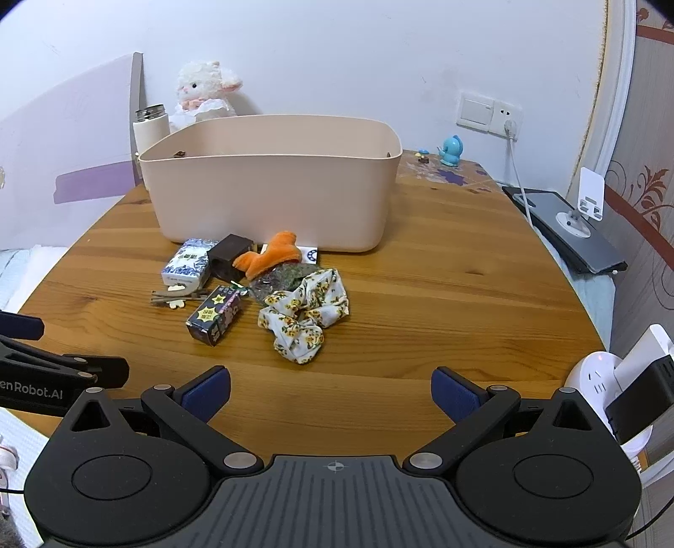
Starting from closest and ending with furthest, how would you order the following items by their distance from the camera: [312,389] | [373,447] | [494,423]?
[494,423]
[373,447]
[312,389]

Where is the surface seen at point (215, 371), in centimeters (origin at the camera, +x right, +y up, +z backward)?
(-4.8, -3.0, -11.7)

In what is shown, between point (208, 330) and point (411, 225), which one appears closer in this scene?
point (208, 330)

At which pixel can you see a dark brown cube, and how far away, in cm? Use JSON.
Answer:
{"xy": [230, 255], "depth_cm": 29.2}

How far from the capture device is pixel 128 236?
1.221 feet

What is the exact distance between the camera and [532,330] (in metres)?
0.280

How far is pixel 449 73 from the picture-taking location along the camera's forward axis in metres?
0.545

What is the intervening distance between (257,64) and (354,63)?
218mm

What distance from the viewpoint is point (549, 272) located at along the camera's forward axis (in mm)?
358

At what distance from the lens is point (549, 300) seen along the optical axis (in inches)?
12.44

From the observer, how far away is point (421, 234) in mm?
395

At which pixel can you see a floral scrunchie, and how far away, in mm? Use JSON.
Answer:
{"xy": [307, 315], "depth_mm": 259}

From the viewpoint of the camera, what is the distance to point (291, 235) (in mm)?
293

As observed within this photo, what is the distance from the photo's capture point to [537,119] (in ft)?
1.892

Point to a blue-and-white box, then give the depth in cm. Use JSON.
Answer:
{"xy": [188, 264], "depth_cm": 29.5}

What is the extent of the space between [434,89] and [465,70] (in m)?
0.092

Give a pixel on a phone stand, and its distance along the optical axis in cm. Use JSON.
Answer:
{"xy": [568, 228], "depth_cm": 54.6}

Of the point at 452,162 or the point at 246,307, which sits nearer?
the point at 246,307

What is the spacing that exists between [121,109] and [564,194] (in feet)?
3.995

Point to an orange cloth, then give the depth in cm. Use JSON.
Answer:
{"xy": [270, 255], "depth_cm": 28.0}

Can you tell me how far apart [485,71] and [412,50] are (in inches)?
7.00

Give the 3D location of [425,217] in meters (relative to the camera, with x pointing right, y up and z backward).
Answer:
(0.131, 0.113, -0.431)

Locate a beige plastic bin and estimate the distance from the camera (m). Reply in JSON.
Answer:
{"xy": [270, 189], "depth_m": 0.292}
